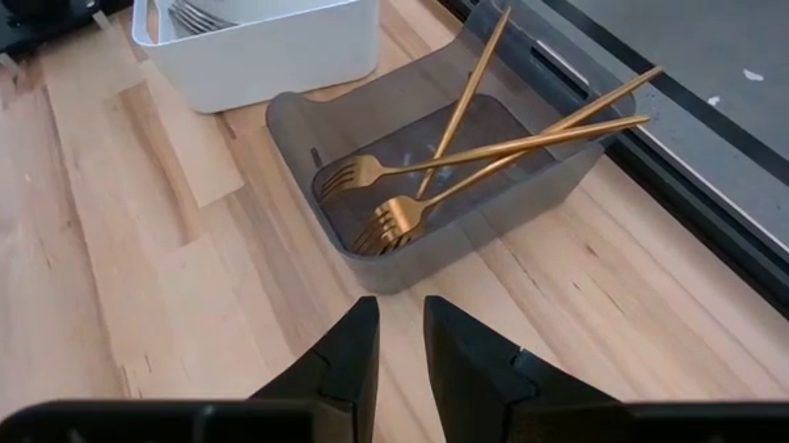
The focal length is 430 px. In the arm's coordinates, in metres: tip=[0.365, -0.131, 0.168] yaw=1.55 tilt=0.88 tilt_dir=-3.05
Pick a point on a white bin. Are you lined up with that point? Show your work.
White bin: pixel (300, 45)
Where the gripper would land if lowered vertically: (420, 409)
Offset right in the image ≈ -0.077 m
Offset up in the image ≈ 0.260 m
Image right, in the arm's axes = (cos(yaw), sin(yaw)) = (cos(1.55), sin(1.55)) = (0.021, 1.000)
Image up, in the arm's axes = (-sin(yaw), cos(yaw)) = (-1.000, 0.021)
Move = offset right × image right + offset up × image up = -0.077 × (0.021, 1.000) + 0.260 × (-1.000, 0.021) = (-0.262, -0.072) m
Goal = tip + move = (0.365, -0.131) + (-0.262, -0.072) = (0.103, -0.203) m
Distance to move = √((-0.262)² + (-0.072)²) = 0.272 m
Lined up (within 0.02 m)? 0.272 ≥ 0.02, so no
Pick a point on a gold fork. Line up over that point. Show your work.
Gold fork: pixel (388, 233)
Where the gripper would land if lowered vertically: (420, 409)
Offset right in the image ≈ -0.014 m
Offset up in the image ≈ 0.105 m
Image right, in the arm's axes = (cos(yaw), sin(yaw)) = (cos(1.55), sin(1.55)) = (0.021, 1.000)
Image up, in the arm's axes = (-sin(yaw), cos(yaw)) = (-1.000, 0.021)
Move = offset right × image right + offset up × image up = -0.014 × (0.021, 1.000) + 0.105 × (-1.000, 0.021) = (-0.105, -0.012) m
Goal = tip + move = (0.365, -0.131) + (-0.105, -0.012) = (0.260, -0.143) m
Distance to move = √((-0.105)² + (-0.012)²) = 0.106 m
Lined up before moving (within 0.02 m)? 0.106 ≥ 0.02, so no
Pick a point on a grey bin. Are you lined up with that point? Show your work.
Grey bin: pixel (385, 119)
Where the gripper would land if lowered vertically: (420, 409)
Offset right in the image ≈ -0.014 m
Offset up in the image ≈ 0.212 m
Image right, in the arm's axes = (cos(yaw), sin(yaw)) = (cos(1.55), sin(1.55)) = (0.021, 1.000)
Image up, in the arm's axes = (-sin(yaw), cos(yaw)) = (-1.000, 0.021)
Move = offset right × image right + offset up × image up = -0.014 × (0.021, 1.000) + 0.212 × (-1.000, 0.021) = (-0.212, -0.010) m
Goal = tip + move = (0.365, -0.131) + (-0.212, -0.010) = (0.153, -0.141) m
Distance to move = √((-0.212)² + (-0.010)²) = 0.212 m
Lined up (within 0.02 m)? 0.212 ≥ 0.02, so no
